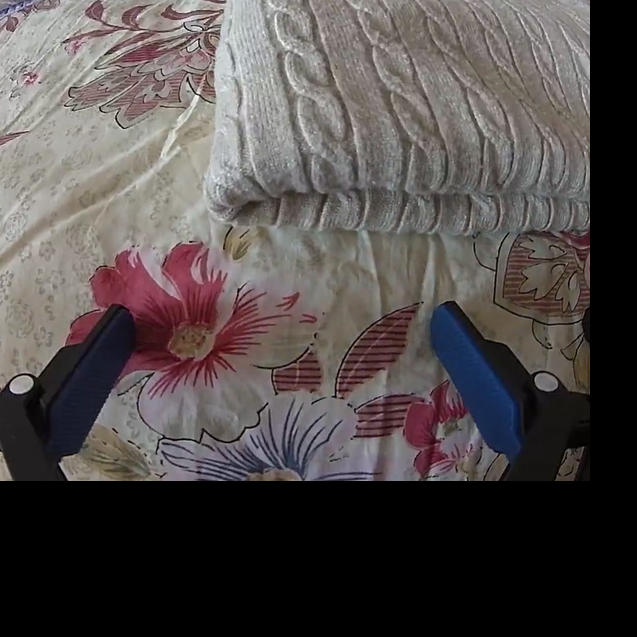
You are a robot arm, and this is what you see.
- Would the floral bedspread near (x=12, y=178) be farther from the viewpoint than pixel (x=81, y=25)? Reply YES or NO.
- NO.
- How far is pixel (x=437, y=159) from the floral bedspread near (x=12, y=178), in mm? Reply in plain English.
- From pixel (x=437, y=159) to the floral bedspread near (x=12, y=178) it is 180 millimetres.
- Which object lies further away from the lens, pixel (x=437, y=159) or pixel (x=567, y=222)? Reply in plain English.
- From the camera's viewpoint, the farther of pixel (x=437, y=159) and pixel (x=567, y=222) is pixel (x=567, y=222).
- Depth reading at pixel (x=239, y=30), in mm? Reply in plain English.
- The distance from the camera to pixel (x=239, y=30) is 111 millimetres.
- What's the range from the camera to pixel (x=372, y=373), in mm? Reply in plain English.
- Pixel (x=372, y=373) is at a depth of 108 millimetres.
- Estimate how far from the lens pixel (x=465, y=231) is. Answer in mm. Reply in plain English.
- The estimated depth of pixel (x=465, y=231) from the camera is 125 millimetres.
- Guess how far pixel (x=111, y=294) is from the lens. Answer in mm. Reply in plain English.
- The estimated depth of pixel (x=111, y=294) from the camera is 115 millimetres.
